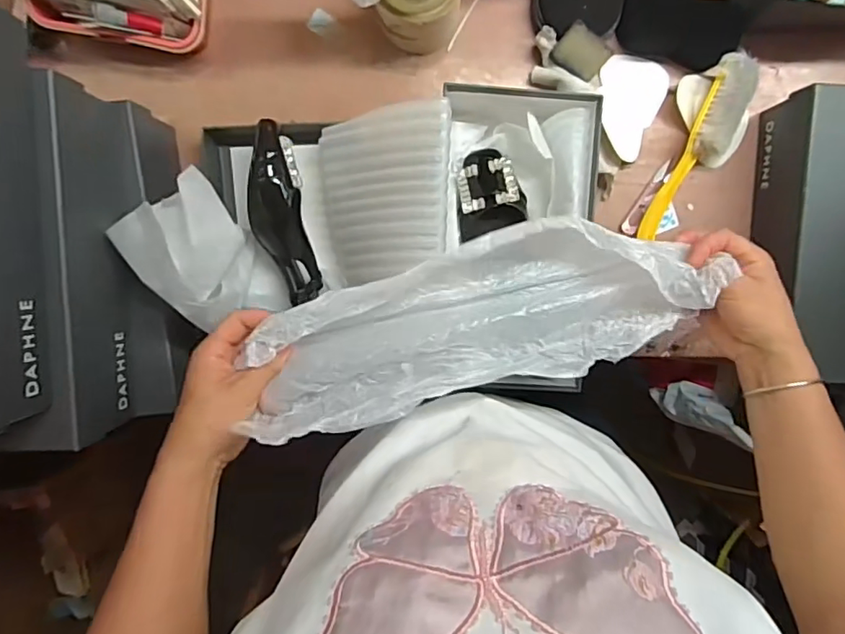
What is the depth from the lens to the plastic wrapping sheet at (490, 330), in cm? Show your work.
Edges: (257, 365), (723, 256)
Physical size across the view ≈ 39.2 cm
Apparent size = √((723 - 257)² + (365 - 256)²) = 479 px
Focal length ≈ 560 px
Depth = focal length · physical size / apparent size = 560 · 39.2 / 479 = 45.8 cm
